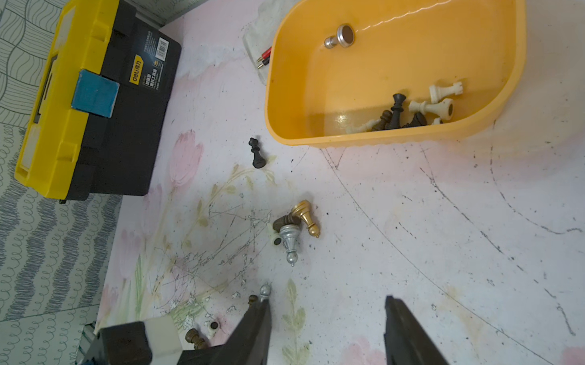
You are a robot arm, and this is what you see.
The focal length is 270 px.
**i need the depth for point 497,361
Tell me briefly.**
About 19.6 centimeters from the camera.

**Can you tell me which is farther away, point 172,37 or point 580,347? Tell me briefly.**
Point 172,37, I'd say.

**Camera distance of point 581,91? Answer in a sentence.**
Its depth is about 17.6 centimeters.

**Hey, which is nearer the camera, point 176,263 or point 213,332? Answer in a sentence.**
That's point 213,332.

